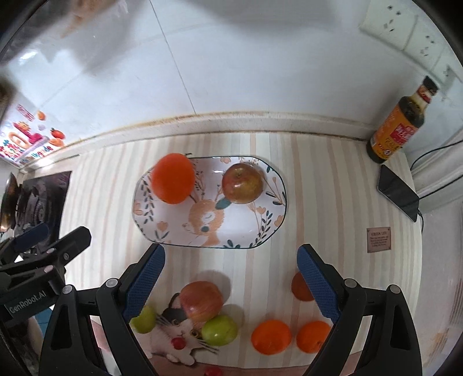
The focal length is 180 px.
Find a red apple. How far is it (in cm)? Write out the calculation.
Position in the image: (242, 183)
Opposite edges: (225, 172), (259, 195)
Apparent span = sqrt((259 - 225)^2 + (195 - 172)^2) = 41 px
Physical span ≈ 6.3 cm
Depth = focal length * physical span / apparent span = 180 * 6.3 / 41 = 27.7 cm
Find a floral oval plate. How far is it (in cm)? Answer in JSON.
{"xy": [249, 231], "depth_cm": 28.9}
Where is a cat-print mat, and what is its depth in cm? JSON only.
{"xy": [173, 333], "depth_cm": 25.4}
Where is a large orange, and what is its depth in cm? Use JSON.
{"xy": [173, 178], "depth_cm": 26.1}
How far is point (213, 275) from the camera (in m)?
0.283
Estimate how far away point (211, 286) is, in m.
0.250
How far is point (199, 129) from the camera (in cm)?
36.0
